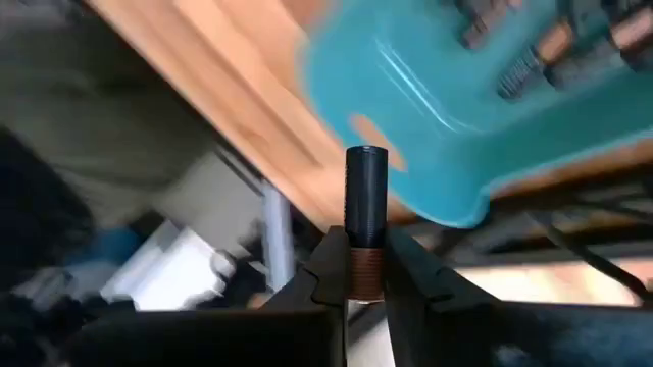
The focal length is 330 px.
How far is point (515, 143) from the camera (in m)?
0.215
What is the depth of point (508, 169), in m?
0.208
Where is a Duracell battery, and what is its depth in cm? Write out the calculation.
Position in the image: (545, 52)
Edge pixels: (527, 51), (544, 70)
Size in pixels = sqrt((544 - 527)^2 + (70 - 51)^2) = 25 px
Real size ≈ 1.5 cm
Depth = focal length * real size / size in pixels = 330 * 1.5 / 25 = 19.8 cm
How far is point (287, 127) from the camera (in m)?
0.338
